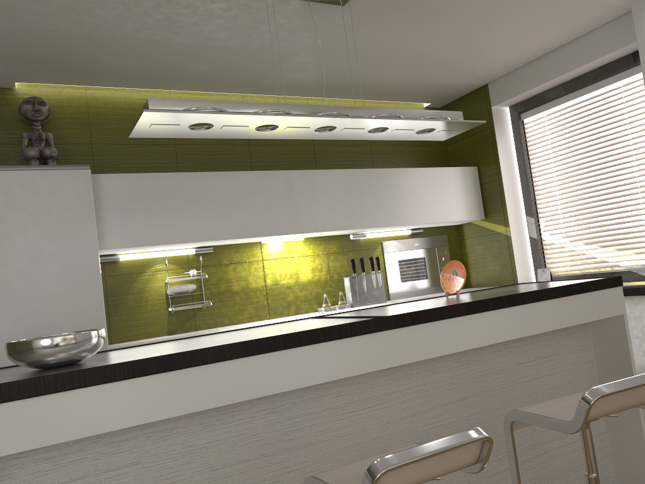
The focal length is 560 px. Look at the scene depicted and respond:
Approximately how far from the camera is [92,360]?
194 cm

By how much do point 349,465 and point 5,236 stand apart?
211cm

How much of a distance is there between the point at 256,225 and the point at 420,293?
1621mm

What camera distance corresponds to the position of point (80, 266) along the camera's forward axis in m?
2.93

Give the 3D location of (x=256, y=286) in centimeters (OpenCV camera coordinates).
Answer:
(-46, 31, 387)

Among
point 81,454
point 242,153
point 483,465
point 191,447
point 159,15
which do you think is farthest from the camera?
point 242,153

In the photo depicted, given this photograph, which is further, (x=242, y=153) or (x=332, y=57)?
(x=242, y=153)

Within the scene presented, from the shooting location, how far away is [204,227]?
3.40m

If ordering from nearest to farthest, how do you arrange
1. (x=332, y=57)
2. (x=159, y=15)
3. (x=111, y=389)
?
1. (x=111, y=389)
2. (x=159, y=15)
3. (x=332, y=57)

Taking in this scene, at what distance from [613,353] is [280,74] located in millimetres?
2552

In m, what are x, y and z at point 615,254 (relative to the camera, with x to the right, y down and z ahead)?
(1.98, 0.09, 3.77)

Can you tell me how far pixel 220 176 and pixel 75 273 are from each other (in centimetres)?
104

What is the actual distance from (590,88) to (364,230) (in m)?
1.82

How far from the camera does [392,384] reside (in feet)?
7.85

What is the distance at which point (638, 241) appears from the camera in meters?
3.62

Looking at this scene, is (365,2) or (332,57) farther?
(332,57)

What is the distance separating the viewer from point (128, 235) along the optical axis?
3.19 meters

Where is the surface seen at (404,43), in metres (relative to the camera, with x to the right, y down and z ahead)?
(0.50, -1.21, 3.39)

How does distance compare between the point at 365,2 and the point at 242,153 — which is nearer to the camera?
the point at 365,2

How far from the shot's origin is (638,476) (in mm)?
2855

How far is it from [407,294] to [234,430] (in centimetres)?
261

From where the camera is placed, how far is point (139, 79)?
3413 mm

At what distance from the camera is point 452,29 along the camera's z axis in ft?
10.8
